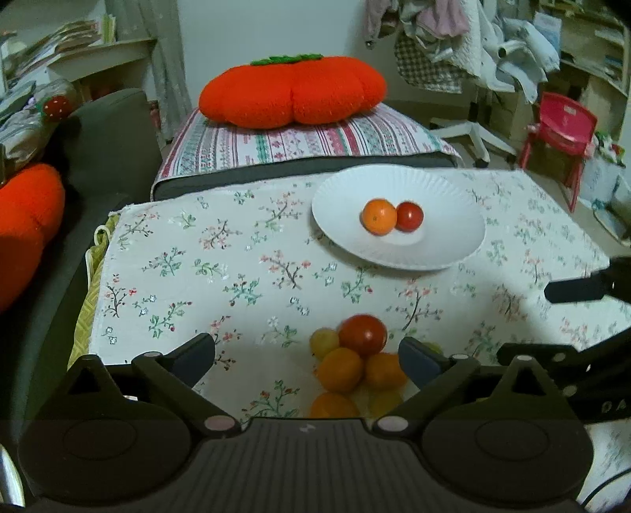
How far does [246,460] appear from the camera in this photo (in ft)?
0.151

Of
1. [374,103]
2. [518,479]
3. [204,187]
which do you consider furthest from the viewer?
[374,103]

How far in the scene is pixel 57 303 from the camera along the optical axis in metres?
0.254

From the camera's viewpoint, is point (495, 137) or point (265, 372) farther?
point (495, 137)

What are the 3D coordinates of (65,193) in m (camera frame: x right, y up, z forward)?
(-0.462, 0.146, 0.407)

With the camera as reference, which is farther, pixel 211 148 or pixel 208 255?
pixel 211 148

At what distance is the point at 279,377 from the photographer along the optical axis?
0.230m

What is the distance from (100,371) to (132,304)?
0.805ft

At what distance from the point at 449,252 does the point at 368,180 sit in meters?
0.162

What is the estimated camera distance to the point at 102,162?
39.0 cm

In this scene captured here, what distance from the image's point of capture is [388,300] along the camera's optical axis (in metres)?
0.280

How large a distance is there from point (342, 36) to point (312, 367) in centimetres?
193.1

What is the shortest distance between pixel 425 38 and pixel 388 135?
70.1 centimetres

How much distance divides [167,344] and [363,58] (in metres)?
1.966

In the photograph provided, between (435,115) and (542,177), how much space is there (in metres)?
0.881

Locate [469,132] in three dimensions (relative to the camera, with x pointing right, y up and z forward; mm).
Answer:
(844, 709, 1234)

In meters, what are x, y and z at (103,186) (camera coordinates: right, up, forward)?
(-0.362, 0.148, 0.418)

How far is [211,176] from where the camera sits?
423mm

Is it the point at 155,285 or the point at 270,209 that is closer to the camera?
the point at 155,285

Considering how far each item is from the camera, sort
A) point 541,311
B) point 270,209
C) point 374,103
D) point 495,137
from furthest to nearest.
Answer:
point 495,137 > point 374,103 > point 270,209 > point 541,311

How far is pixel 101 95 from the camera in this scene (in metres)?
1.124

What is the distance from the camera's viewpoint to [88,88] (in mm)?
993

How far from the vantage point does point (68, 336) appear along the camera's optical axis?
25.3 centimetres
